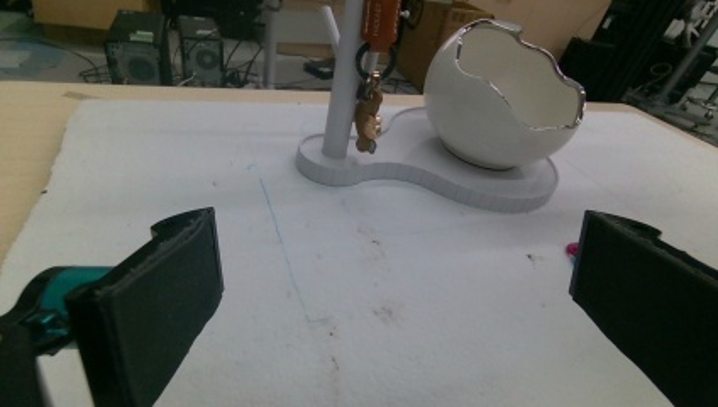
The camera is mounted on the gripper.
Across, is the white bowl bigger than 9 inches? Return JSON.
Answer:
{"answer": false}
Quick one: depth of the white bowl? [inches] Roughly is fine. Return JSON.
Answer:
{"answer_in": 11}
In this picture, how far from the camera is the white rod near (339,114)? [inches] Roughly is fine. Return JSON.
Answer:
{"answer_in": 11}
